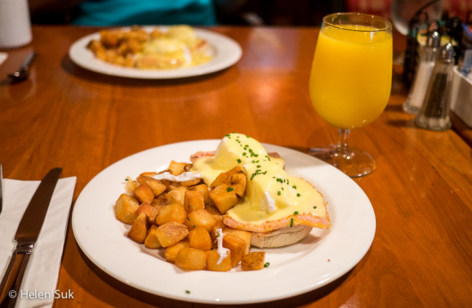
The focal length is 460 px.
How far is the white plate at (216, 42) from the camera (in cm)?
72.0
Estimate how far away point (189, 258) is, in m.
0.33
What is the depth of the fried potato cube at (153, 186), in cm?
40.8
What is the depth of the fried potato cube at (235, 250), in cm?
34.5
